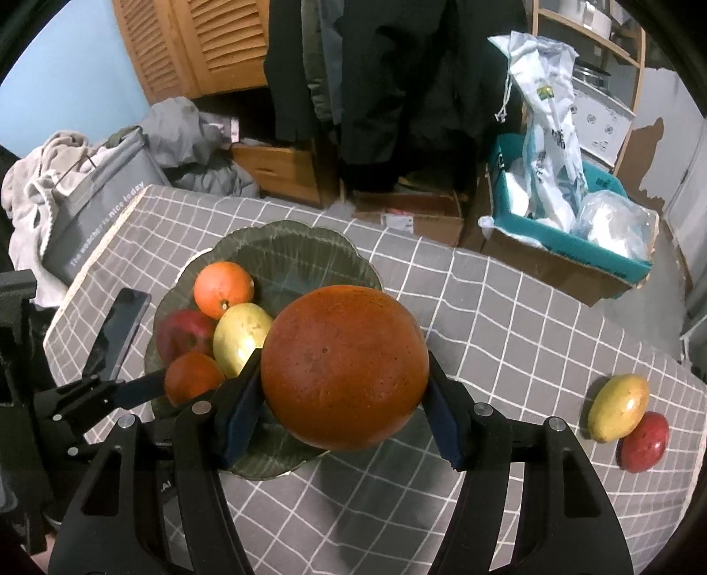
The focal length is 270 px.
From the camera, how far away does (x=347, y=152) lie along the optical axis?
1.516ft

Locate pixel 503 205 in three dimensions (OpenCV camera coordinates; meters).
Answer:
(0.249, -0.124, 0.355)

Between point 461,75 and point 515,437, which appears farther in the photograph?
point 461,75

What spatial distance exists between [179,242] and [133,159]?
260mm

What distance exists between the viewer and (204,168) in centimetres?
71.6

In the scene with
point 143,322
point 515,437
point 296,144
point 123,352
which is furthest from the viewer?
point 296,144

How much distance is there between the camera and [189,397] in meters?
0.145

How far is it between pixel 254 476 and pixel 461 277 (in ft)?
0.815

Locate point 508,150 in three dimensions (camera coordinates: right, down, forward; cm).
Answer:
(33.7, -27.4, 42.6)

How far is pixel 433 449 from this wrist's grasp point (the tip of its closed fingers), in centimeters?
12.4

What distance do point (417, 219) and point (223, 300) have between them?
489mm

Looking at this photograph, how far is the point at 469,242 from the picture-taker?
53.5 centimetres

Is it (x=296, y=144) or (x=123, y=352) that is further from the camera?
(x=296, y=144)

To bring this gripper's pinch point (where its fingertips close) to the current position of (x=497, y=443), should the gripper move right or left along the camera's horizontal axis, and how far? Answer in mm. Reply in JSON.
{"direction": "right", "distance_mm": 41}

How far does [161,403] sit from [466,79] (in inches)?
23.33

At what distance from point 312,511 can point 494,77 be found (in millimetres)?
605

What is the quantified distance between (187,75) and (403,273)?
2.919ft

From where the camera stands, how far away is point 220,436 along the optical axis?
0.064 metres

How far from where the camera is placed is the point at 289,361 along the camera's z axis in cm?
8.5

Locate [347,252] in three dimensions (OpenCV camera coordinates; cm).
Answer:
(0.6, -3.5, 27.6)

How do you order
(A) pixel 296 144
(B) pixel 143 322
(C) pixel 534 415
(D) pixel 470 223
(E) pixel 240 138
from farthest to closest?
(E) pixel 240 138 → (A) pixel 296 144 → (D) pixel 470 223 → (B) pixel 143 322 → (C) pixel 534 415

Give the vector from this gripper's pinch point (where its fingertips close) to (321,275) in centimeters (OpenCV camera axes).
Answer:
(-2.3, -4.8, 15.9)

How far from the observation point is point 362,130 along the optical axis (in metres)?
0.415

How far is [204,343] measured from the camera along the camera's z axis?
22.1cm

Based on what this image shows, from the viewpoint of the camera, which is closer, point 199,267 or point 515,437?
point 515,437

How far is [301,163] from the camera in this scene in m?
0.717

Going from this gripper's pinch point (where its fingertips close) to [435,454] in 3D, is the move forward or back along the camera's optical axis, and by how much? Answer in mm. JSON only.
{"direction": "forward", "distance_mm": 45}
